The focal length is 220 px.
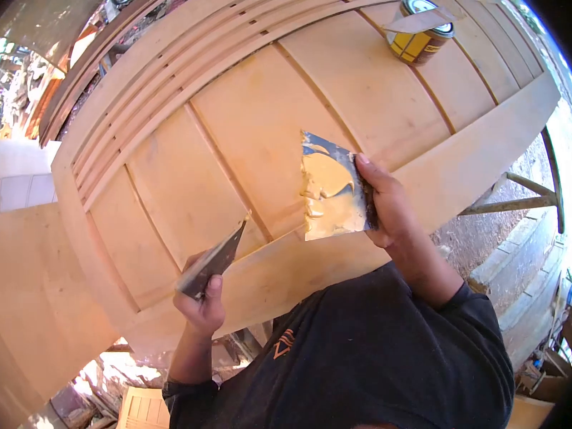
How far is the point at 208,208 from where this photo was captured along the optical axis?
403 millimetres

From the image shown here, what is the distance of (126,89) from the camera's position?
0.38 metres

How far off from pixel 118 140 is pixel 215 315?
47.6cm

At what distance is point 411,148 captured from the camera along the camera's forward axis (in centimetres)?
34.3

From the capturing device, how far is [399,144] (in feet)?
1.14

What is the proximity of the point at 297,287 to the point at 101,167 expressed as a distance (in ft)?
1.82

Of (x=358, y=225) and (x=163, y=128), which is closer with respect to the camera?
(x=358, y=225)

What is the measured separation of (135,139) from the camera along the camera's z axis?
39.7 cm

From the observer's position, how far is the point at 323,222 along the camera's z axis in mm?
213

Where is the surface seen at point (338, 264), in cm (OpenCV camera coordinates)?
(9.1, 8.4, 36.5)

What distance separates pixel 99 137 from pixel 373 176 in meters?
0.64

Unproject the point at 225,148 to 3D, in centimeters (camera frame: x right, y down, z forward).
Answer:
(-11.1, -12.5, 38.8)

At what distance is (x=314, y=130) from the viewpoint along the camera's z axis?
1.206ft

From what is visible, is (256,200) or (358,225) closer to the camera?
(358,225)

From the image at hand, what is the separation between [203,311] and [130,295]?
38.4cm

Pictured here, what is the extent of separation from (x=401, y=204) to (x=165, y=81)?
0.51 m

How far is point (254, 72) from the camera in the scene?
1.181ft

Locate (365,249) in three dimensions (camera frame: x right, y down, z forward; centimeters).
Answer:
(13.7, 5.9, 35.5)

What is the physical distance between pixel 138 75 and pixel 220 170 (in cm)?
35.1

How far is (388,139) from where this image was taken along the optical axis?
0.35 meters
